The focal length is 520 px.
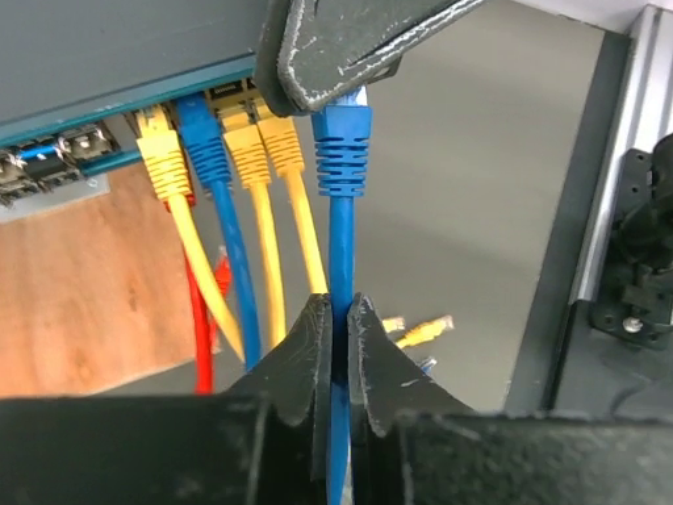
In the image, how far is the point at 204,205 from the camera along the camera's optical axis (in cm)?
48.3

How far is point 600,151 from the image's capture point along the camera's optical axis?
1.740 feet

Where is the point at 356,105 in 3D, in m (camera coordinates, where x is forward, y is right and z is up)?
(0.125, 0.005, 0.036)

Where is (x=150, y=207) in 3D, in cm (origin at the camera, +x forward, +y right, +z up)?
(46.9, -17.0, 4.2)

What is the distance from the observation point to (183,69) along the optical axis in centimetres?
17.1

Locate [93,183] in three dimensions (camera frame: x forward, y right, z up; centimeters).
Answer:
(47.2, -22.4, 6.4)

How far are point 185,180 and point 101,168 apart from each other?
4.6 cm

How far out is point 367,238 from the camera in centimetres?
47.8

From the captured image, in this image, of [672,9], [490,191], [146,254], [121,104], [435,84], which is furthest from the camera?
[672,9]

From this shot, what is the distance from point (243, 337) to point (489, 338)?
327 mm

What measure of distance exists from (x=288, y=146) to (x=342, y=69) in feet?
0.25

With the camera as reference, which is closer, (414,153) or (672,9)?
(414,153)

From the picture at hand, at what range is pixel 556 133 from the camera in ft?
1.75

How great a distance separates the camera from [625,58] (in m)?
0.58

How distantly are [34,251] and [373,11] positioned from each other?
431 millimetres

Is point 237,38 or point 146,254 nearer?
point 237,38

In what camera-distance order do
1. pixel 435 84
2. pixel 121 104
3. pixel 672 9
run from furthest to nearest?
1. pixel 672 9
2. pixel 435 84
3. pixel 121 104

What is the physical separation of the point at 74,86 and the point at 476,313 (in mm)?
378

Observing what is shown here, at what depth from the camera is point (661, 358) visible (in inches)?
17.56

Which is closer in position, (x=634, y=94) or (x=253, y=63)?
(x=253, y=63)

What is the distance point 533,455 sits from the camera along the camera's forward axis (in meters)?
0.03

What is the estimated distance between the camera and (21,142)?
6.61 inches

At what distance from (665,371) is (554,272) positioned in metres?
0.12
